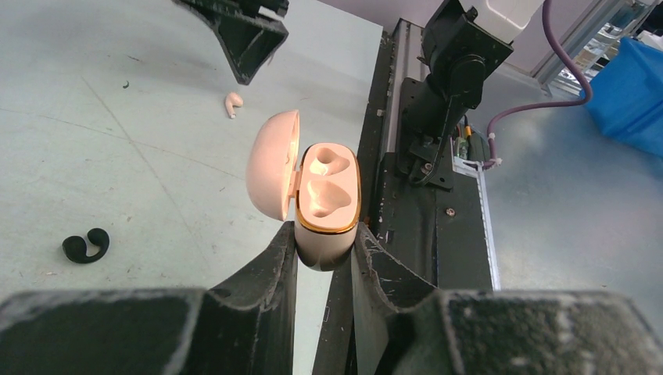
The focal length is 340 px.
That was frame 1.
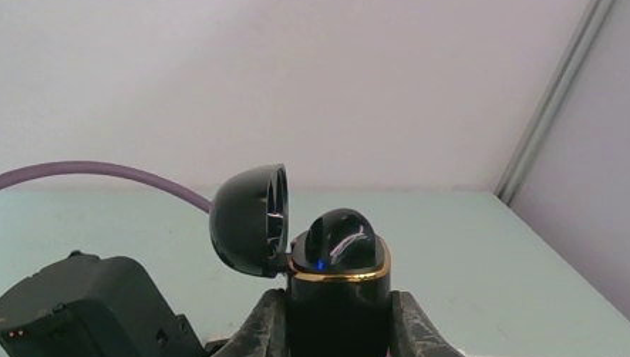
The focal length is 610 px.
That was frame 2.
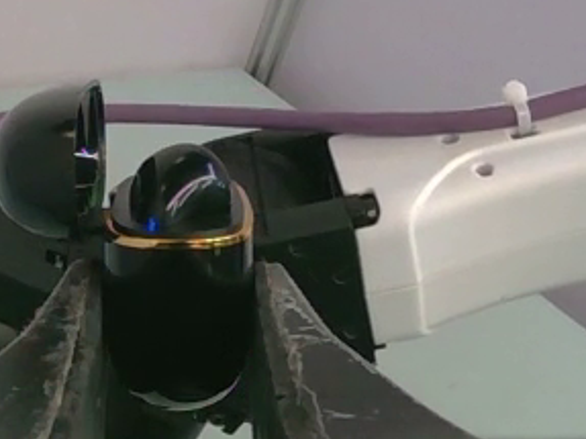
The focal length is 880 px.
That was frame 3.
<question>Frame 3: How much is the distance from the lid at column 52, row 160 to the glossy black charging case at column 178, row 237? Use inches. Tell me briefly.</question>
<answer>The distance is about 0.8 inches.</answer>
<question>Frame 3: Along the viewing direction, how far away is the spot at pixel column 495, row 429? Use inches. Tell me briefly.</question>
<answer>26.8 inches.</answer>
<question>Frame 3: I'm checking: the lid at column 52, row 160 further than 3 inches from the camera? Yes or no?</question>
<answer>yes</answer>
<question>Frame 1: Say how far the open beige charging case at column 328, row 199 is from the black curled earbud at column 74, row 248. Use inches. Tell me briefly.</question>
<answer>Roughly 8.2 inches.</answer>
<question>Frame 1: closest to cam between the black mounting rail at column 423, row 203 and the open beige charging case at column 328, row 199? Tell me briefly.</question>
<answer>Going with the open beige charging case.</answer>
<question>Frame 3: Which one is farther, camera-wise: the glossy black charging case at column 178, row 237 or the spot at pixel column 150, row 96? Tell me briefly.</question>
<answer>The spot at pixel column 150, row 96 is deeper.</answer>
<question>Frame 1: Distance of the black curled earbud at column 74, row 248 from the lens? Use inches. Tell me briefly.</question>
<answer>It's roughly 8.9 inches from the lens.</answer>
